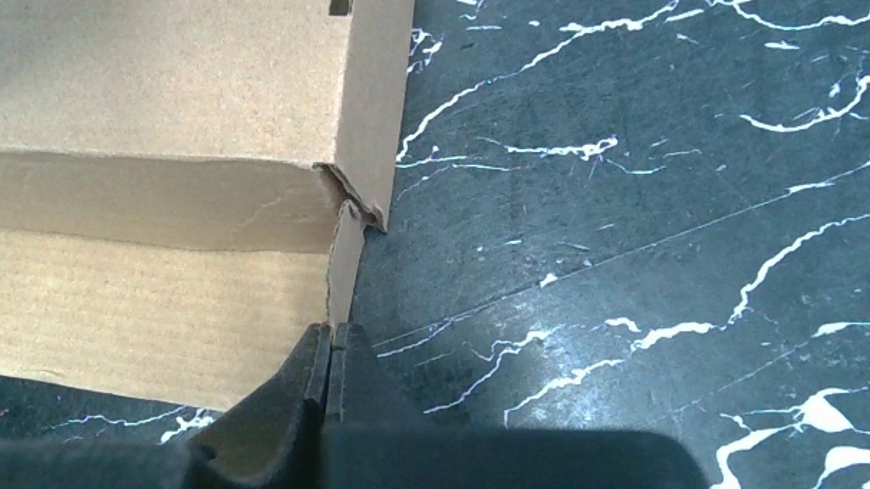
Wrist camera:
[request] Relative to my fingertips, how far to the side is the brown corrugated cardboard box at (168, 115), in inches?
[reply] Compared with the fingertips, the brown corrugated cardboard box at (168, 115) sits off to the side by 1.2 inches to the left.
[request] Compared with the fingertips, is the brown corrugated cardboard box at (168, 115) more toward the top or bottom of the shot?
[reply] The brown corrugated cardboard box at (168, 115) is nearer the top of the shot than the fingertips.
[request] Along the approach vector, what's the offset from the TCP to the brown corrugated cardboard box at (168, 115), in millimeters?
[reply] Along the tool axis, the brown corrugated cardboard box at (168, 115) sits beyond the tool tip by 18 millimeters.
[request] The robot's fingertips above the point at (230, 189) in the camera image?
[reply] No.
